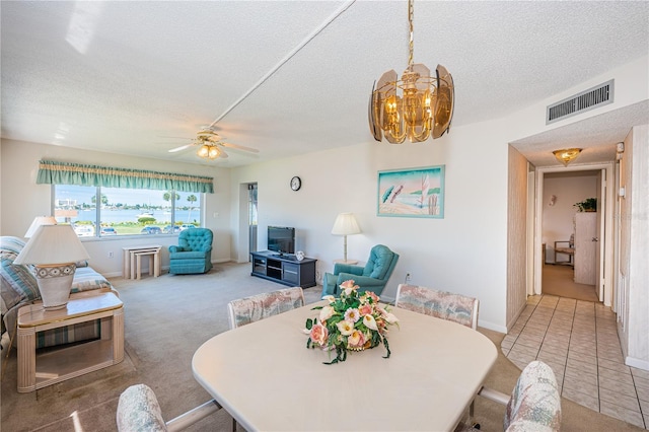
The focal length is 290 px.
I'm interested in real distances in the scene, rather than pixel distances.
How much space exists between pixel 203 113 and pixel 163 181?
3.80 m

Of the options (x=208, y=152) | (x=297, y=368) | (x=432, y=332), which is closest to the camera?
(x=297, y=368)

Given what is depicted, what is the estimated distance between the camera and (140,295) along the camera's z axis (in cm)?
456

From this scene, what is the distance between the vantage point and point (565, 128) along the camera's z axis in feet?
8.79

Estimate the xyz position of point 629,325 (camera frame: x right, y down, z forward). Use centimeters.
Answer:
(277, 99, 262)

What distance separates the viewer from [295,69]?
2.30 metres

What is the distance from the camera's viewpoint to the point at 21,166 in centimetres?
491

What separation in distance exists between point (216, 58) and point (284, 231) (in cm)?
388

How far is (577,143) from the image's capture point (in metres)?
3.14

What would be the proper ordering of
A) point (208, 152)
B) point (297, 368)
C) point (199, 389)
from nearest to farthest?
point (297, 368), point (199, 389), point (208, 152)

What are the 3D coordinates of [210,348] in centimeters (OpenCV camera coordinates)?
(-53, 62, 134)

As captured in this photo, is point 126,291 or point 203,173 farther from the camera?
point 203,173

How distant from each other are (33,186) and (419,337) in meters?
6.69

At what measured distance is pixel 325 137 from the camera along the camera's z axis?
14.4 ft

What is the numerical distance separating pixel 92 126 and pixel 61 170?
2069 millimetres

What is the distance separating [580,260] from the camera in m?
5.63

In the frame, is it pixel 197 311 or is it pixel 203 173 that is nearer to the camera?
pixel 197 311

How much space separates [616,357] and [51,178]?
26.9ft

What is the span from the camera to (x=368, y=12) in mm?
1640

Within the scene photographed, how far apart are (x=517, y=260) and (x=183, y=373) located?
13.1 ft

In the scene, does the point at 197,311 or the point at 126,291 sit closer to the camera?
the point at 197,311

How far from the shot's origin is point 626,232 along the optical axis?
112 inches

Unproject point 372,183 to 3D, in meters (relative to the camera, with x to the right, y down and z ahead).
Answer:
(0.76, -0.52, 4.55)
